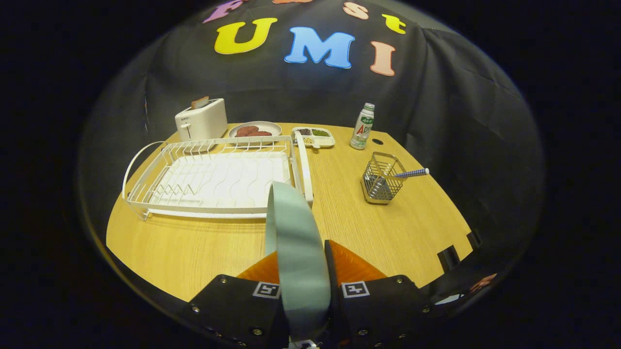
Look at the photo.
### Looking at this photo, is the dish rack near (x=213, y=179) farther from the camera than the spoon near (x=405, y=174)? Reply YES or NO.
YES

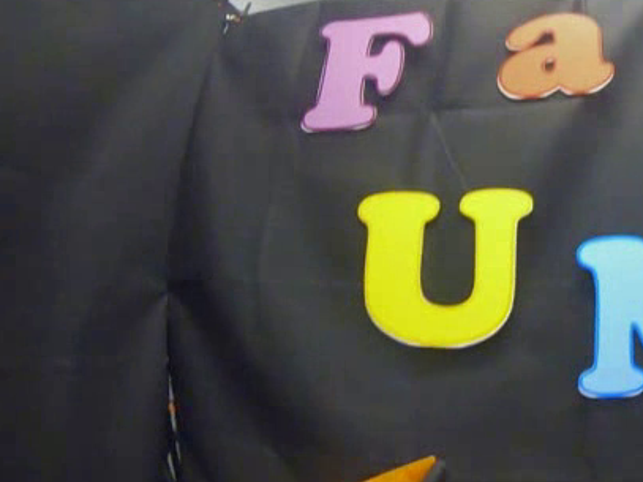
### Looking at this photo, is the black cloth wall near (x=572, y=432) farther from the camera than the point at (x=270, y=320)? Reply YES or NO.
NO

